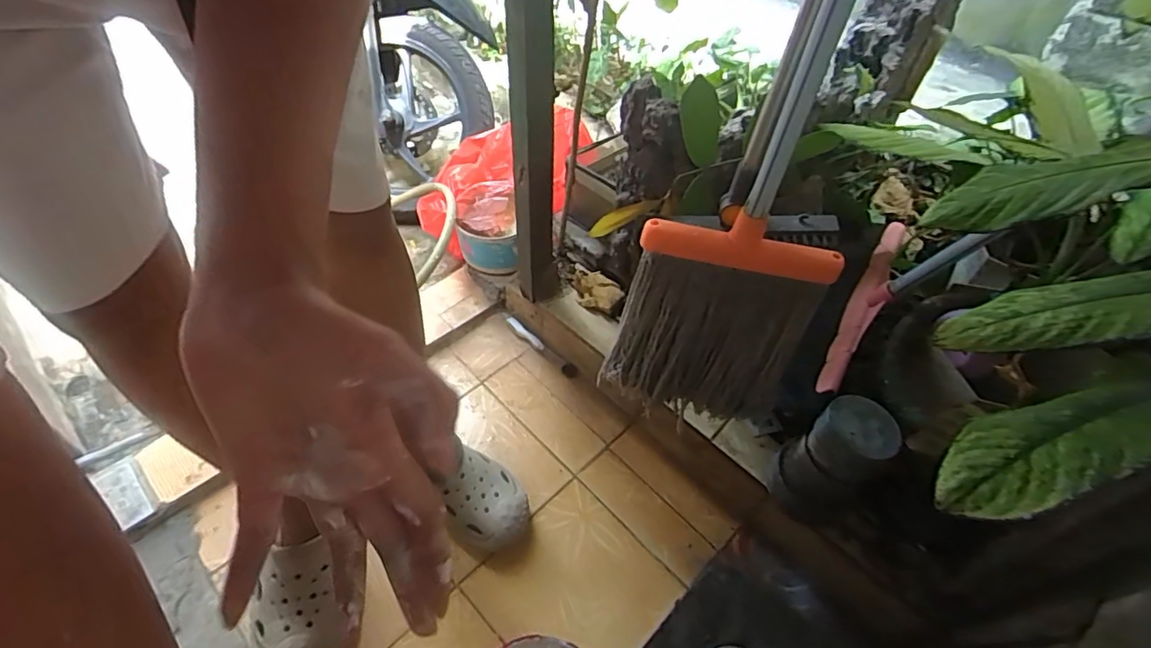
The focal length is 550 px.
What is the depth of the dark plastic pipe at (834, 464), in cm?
77.0
